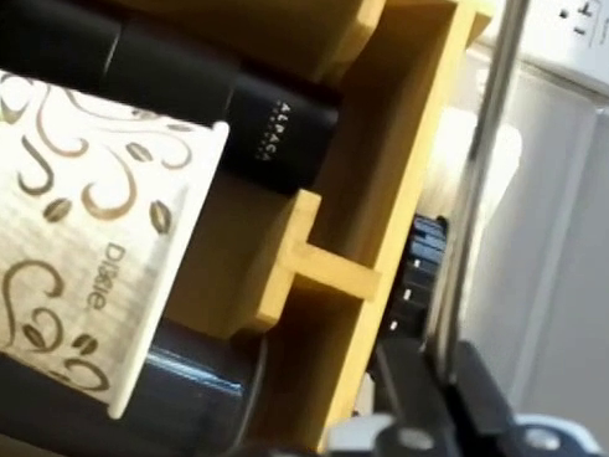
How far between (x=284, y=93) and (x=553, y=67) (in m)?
0.21

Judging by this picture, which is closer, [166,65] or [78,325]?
[78,325]

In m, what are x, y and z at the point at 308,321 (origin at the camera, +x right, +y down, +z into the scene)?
(0.001, 0.035, 0.346)

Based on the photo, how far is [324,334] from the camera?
0.34 m

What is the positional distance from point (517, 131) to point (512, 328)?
0.11 metres

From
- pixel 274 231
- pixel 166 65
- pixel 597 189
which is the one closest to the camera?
pixel 274 231

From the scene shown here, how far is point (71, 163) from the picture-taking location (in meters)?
0.22

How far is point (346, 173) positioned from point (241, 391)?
0.386 feet

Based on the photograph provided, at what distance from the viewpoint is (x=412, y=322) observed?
0.34 m

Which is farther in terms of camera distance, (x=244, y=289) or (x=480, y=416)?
(x=244, y=289)

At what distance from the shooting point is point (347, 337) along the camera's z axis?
32.7 centimetres

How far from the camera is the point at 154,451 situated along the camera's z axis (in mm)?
324

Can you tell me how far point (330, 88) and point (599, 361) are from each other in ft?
0.74

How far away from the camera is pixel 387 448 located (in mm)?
124

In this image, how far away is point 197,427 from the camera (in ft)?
1.06

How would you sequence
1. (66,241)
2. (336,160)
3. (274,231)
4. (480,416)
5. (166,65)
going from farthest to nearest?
1. (336,160)
2. (166,65)
3. (274,231)
4. (66,241)
5. (480,416)

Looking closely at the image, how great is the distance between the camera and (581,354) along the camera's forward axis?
1.629ft

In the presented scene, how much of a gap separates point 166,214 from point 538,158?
0.34 metres

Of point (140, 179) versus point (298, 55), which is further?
point (298, 55)

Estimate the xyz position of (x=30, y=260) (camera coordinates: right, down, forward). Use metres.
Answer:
(-0.066, 0.008, 0.215)

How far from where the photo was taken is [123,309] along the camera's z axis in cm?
21.6

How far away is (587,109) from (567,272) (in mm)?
97

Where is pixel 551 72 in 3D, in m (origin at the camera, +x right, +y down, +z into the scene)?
(0.139, -0.087, 0.533)
